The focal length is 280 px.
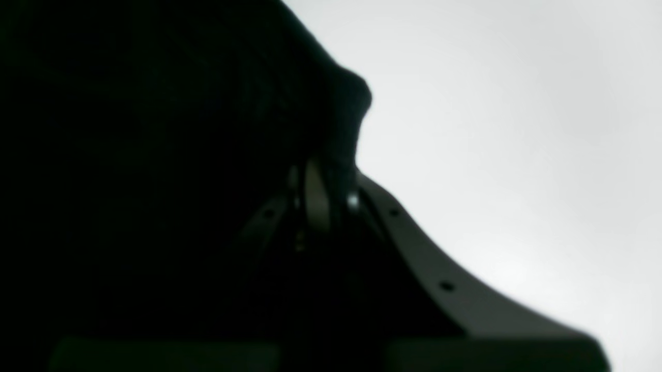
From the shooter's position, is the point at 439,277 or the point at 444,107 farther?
the point at 444,107

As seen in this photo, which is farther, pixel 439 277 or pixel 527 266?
pixel 527 266

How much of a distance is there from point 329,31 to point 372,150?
0.073 meters

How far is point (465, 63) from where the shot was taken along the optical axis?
5.68 inches

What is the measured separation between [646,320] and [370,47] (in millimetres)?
177

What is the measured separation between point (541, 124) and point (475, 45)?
0.168 ft

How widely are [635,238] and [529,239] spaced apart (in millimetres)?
43

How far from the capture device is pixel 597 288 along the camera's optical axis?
12.1 centimetres

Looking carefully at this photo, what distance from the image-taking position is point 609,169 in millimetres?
126

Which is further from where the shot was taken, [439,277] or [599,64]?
[599,64]

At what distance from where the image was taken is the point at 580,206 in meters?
0.127

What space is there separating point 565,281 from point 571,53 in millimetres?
108

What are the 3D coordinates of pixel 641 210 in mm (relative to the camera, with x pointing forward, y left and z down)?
(122, -136, 10)

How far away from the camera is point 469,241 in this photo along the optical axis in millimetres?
133

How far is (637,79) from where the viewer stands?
0.129 metres

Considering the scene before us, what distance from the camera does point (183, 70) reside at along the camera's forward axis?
13.9 centimetres

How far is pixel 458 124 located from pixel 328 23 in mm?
91

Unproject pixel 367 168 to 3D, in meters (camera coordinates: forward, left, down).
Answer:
(0.145, -0.019, -0.009)

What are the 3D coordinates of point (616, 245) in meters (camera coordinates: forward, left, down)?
(0.122, -0.125, 0.026)

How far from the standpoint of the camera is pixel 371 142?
147 millimetres

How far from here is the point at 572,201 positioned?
0.128 meters
